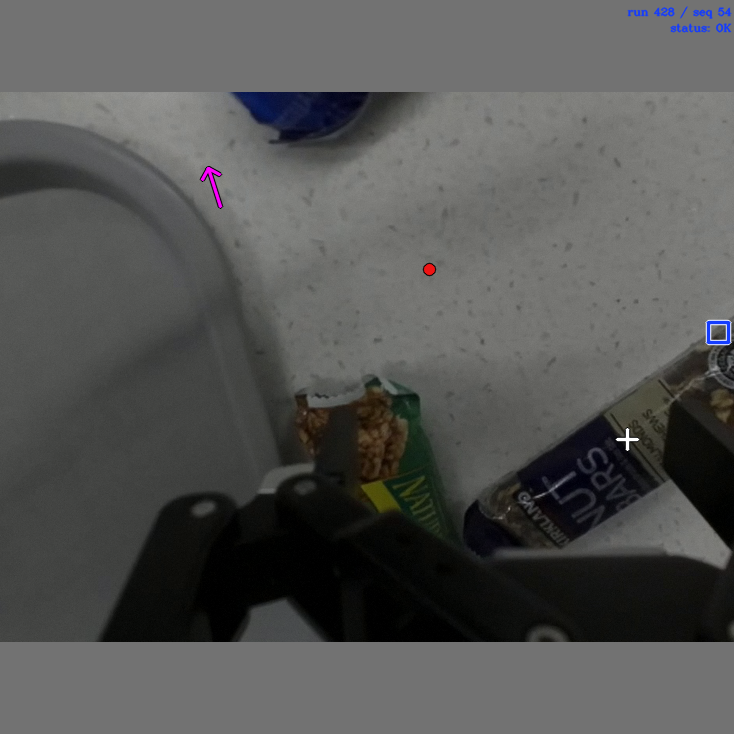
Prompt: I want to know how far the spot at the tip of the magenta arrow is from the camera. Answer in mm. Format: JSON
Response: {"value_mm": 189}

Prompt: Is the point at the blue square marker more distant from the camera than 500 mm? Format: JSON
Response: {"value": false}

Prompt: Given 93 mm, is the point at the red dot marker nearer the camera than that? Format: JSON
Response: {"value": false}

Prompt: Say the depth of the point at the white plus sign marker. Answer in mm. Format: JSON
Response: {"value_mm": 195}

